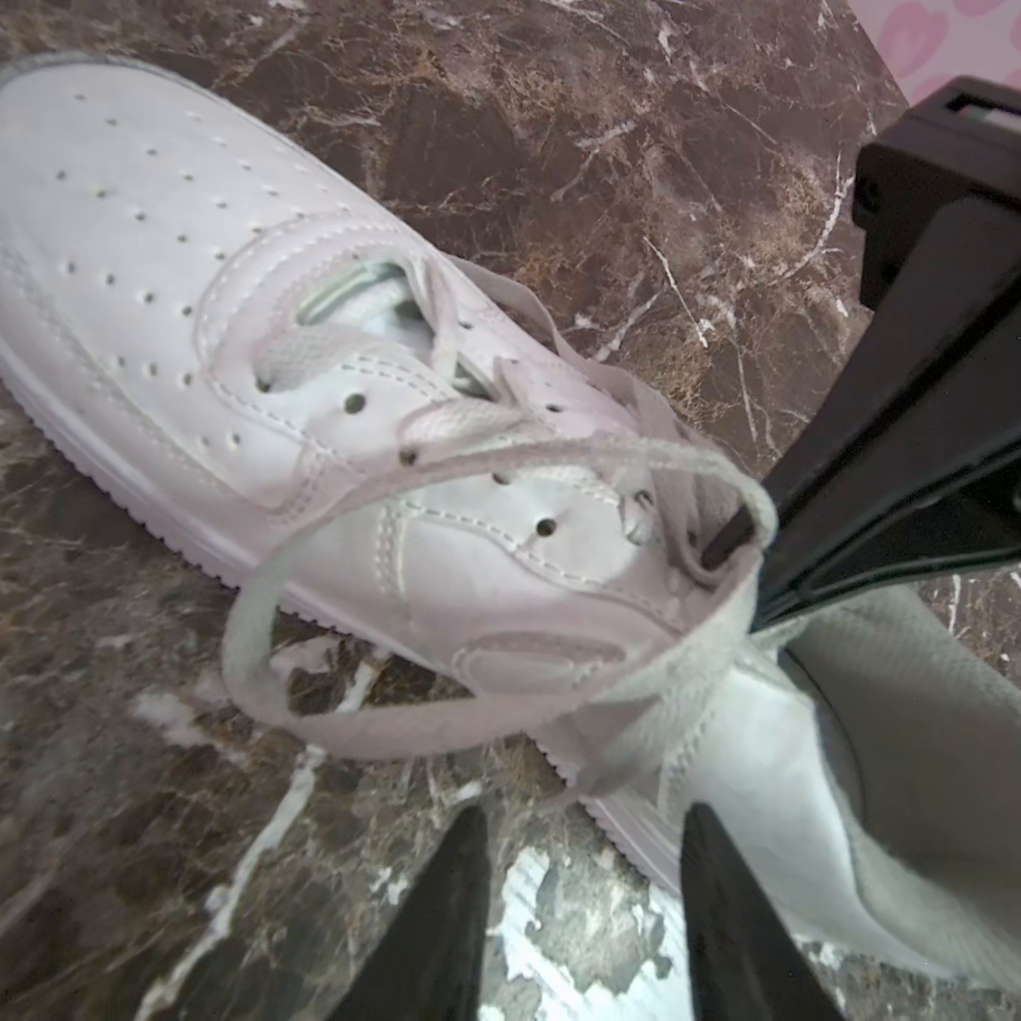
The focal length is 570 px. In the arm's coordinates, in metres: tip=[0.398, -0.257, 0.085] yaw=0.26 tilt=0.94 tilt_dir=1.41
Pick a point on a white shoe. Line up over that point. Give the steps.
White shoe: pixel (284, 377)
Spot straight below the gripper: (439, 806)
Gap right in the image ≈ -0.054 m
Gap up in the image ≈ 0.069 m
Image right, in the arm's axes = (cos(yaw), sin(yaw)) = (cos(0.26), sin(0.26)) = (0.966, 0.257)
Image up, in the arm's axes = (-sin(yaw), cos(yaw)) = (-0.257, 0.966)
Move = gap right · image right + gap up · image up = -0.054 · (0.966, 0.257) + 0.069 · (-0.257, 0.966) = (-0.070, 0.053) m
Target = tip + move = (0.398, -0.257) + (-0.070, 0.053) = (0.328, -0.204) m
Length of the move = √((-0.070)² + 0.053²) = 0.088 m
Already lined up (within 0.02 m)? 0.088 ≥ 0.02, so no
